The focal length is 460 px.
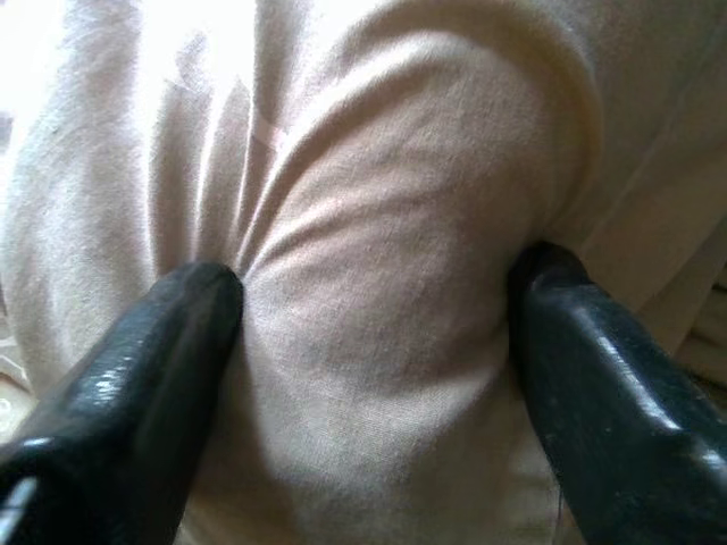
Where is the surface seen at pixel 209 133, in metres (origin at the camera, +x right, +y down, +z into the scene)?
(-0.032, -0.028, 0.093)

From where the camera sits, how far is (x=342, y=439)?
76 mm

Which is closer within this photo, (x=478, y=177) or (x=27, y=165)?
(x=478, y=177)

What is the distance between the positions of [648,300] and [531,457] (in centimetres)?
5.0

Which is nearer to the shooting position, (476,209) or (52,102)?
(476,209)

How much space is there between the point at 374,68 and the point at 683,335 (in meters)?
0.10

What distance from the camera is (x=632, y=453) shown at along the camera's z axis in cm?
5.7

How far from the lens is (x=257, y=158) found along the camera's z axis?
3.52 inches

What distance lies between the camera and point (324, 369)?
8.0 centimetres

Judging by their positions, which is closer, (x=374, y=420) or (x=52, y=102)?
(x=374, y=420)

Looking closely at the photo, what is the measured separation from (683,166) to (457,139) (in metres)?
0.06

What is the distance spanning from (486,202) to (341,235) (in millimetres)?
26

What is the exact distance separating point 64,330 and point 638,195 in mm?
125

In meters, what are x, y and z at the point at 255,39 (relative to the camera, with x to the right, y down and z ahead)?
(-0.021, -0.044, 0.086)

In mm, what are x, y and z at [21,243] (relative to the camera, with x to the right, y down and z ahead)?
(-75, -5, 99)

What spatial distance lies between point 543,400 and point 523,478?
0.066 ft

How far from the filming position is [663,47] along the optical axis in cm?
8.1

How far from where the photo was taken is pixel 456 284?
7.8 cm

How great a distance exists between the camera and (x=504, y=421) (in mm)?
85

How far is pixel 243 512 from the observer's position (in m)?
0.08

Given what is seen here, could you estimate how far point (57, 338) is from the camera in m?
0.10
